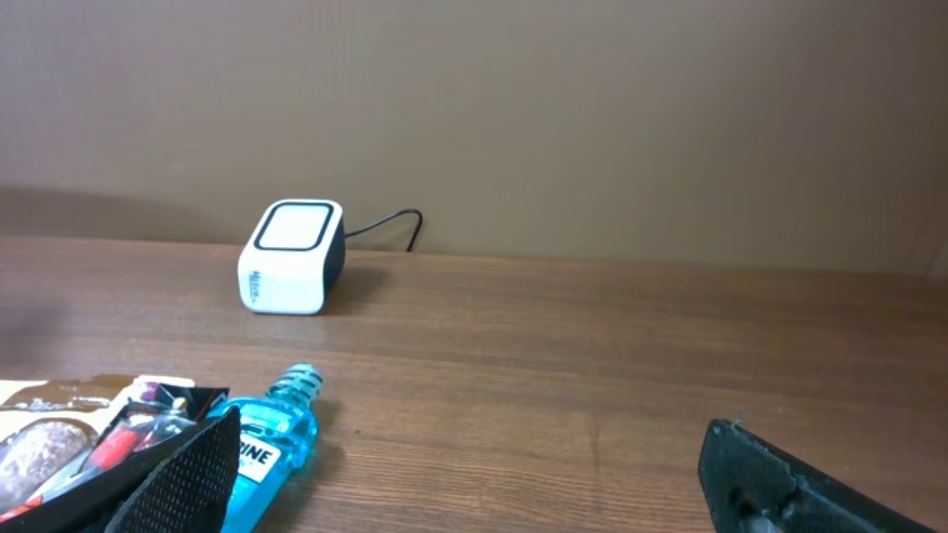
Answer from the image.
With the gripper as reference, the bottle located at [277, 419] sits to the left.
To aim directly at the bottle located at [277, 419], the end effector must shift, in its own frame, down.
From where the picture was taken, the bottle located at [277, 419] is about 305 mm away.
